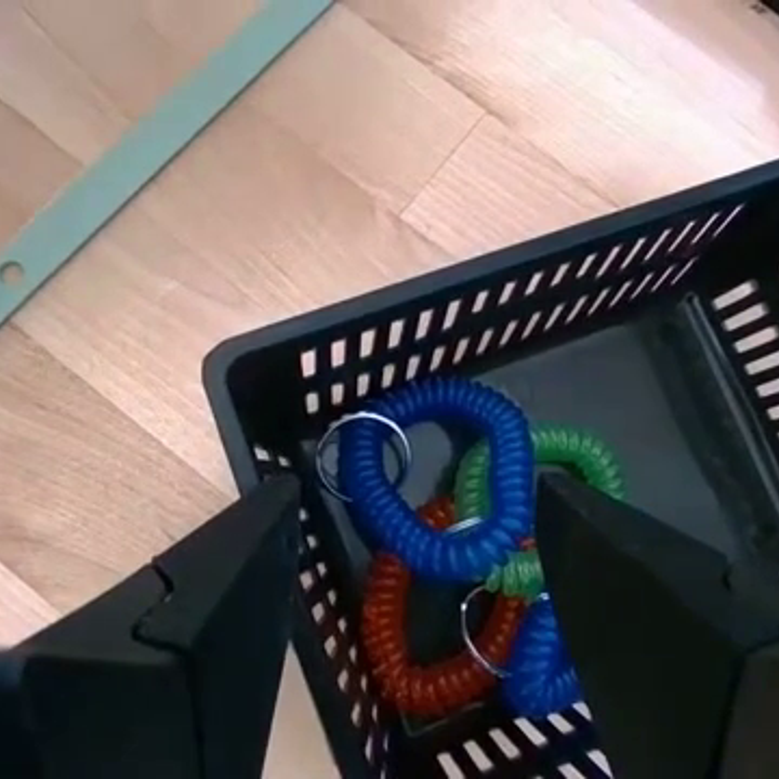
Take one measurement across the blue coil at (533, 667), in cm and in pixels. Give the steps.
Physical size ~ 2.0 cm
Edges: (520, 626), (549, 712)
Size in pixels = sqrt((549 - 520)**2 + (712 - 626)**2) = 91 px
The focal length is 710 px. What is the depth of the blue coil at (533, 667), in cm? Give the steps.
Distance from the camera = focal length * physical size / size in pixels = 710 * 2.0 / 91 = 15.6 cm
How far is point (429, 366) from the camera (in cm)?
18.6
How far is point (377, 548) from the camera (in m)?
0.180
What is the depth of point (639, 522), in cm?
8.6
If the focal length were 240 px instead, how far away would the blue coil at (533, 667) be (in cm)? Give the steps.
Distance from the camera = focal length * physical size / size in pixels = 240 * 2.0 / 91 = 5.3 cm
